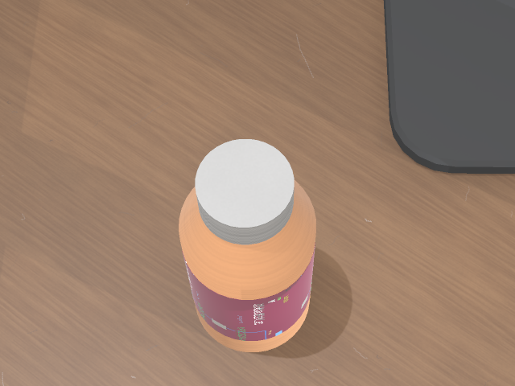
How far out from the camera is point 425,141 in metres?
0.400

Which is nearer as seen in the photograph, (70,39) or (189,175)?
(189,175)

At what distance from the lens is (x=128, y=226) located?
1.300ft

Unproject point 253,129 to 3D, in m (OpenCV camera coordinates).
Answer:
(-0.002, -0.027, 0.415)

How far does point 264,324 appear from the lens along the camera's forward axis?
342 millimetres

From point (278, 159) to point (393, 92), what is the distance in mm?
133

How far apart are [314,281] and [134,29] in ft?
0.479

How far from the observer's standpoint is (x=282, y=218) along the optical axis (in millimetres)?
290

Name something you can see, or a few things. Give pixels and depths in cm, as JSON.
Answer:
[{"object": "bottle", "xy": [249, 246], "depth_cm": 29.7}]

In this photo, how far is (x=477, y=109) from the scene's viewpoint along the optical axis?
40.6 centimetres

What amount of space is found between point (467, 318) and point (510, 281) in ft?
0.079

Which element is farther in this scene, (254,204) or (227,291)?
(227,291)

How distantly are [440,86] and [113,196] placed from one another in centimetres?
14.6

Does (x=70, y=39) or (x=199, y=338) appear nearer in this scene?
(x=199, y=338)

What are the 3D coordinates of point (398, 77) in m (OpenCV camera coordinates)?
(0.061, -0.050, 0.414)

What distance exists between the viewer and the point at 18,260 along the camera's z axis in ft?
1.281

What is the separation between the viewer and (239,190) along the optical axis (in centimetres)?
28.9

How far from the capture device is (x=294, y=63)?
430 mm
